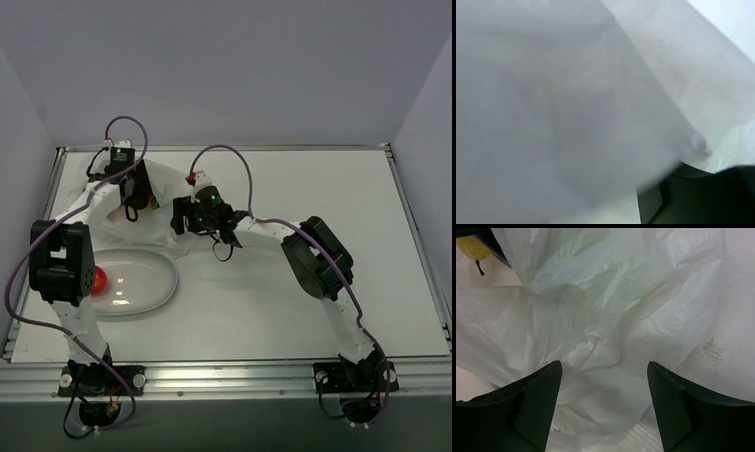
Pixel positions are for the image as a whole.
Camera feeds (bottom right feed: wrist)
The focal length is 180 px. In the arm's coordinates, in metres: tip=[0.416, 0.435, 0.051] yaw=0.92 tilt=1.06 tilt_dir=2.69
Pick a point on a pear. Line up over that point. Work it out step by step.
Pear: pixel (469, 248)
Going straight down, the gripper lands at: (614, 365)
Gap right in the image ≈ -0.170 m
Gap up in the image ≈ 0.143 m
Image right, in the arm's axes = (cos(yaw), sin(yaw)) = (cos(0.92), sin(0.92)) = (0.606, 0.796)
Image up, in the arm's axes = (-sin(yaw), cos(yaw)) = (-0.796, 0.606)
Move = gap right · image right + gap up · image up = -0.170 · (0.606, 0.796) + 0.143 · (-0.796, 0.606) = (-0.217, -0.049) m
Target = tip + move = (0.416, 0.435) + (-0.217, -0.049) = (0.199, 0.386) m
Distance to move = √((-0.217)² + (-0.049)²) = 0.222 m
Lined up before the move (within 0.02 m)? 0.222 ≥ 0.02, so no
